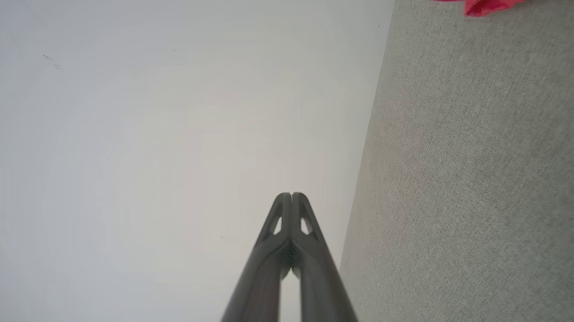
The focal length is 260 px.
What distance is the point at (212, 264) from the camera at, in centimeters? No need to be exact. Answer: 71 cm
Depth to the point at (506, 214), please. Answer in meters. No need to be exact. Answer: 0.14 m
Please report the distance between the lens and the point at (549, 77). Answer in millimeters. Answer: 122 mm
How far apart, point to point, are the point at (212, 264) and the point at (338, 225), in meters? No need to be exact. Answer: 0.37 m
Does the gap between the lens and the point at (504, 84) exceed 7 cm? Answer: Yep
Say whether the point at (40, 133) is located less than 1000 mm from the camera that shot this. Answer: Yep
